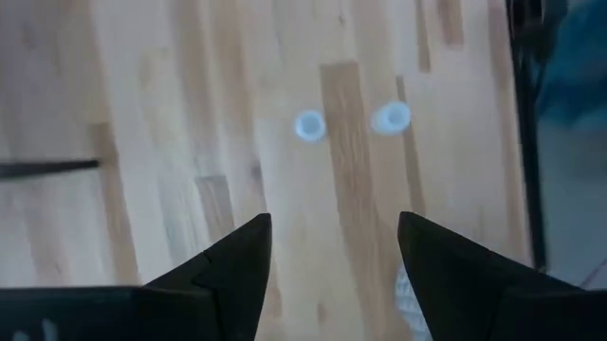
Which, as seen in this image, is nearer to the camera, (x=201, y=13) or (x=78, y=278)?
(x=201, y=13)

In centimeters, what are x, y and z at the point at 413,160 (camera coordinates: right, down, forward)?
(13.2, -1.6, 38.0)

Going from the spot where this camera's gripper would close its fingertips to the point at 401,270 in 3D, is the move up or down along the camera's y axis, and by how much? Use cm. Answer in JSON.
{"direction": "down", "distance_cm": 10.1}

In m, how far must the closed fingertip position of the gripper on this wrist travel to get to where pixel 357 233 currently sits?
0.289

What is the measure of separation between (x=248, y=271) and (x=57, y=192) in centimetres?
43.0

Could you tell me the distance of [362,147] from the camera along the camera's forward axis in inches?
14.94

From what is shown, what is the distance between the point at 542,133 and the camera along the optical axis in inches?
14.75

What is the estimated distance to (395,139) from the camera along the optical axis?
14.90 inches

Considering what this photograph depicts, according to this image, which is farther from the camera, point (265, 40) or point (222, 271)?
point (265, 40)

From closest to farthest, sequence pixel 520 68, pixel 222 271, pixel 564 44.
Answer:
pixel 222 271
pixel 564 44
pixel 520 68

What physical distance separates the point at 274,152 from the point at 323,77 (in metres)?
0.109

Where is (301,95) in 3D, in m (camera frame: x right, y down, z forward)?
(-0.006, -0.096, 0.375)

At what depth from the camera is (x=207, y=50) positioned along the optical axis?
14.65 inches

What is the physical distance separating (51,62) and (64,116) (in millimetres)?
67

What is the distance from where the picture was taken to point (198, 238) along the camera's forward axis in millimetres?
389

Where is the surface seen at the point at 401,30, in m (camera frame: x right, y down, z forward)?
(0.115, -0.173, 0.369)

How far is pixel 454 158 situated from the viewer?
1.245ft

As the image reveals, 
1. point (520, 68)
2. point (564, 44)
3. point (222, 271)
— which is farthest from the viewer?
point (520, 68)

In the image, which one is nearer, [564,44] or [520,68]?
[564,44]

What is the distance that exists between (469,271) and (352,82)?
335 millimetres

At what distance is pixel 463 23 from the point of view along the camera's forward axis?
0.368 meters

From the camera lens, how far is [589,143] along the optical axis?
37.5 cm

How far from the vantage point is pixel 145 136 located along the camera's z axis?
380mm

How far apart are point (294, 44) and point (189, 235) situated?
0.891 feet

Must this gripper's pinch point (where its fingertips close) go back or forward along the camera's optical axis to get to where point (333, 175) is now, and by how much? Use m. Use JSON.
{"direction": "forward", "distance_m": 0.273}

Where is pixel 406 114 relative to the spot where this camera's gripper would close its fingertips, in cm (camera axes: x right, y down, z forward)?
(9.3, -8.0, 20.6)

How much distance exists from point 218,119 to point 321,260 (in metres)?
0.219
